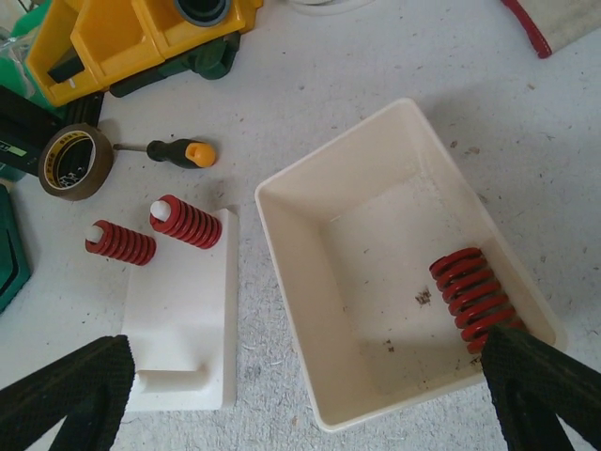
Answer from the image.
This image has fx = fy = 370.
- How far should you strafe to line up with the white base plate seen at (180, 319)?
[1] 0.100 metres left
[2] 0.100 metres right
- [1]
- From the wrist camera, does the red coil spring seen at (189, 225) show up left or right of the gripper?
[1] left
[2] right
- [1]
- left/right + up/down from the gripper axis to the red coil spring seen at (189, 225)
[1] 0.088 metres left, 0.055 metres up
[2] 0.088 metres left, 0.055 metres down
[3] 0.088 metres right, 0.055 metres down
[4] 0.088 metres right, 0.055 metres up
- [2]
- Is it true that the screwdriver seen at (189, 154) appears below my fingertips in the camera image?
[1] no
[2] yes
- [1]
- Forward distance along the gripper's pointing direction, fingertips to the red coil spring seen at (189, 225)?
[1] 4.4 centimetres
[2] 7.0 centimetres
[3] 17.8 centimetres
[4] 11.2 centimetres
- [3]
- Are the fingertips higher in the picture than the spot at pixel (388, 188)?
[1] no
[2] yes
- [1]
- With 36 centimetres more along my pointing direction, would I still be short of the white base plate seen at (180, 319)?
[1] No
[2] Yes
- [1]
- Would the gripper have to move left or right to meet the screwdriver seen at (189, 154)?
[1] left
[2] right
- [1]
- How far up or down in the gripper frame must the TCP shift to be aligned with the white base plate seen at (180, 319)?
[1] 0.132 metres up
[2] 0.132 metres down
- [2]
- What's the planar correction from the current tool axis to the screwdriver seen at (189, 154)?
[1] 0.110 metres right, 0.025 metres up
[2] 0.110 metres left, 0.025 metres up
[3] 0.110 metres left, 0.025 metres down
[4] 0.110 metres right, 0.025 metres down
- [3]
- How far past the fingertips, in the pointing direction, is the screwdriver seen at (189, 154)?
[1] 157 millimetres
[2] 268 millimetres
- [2]
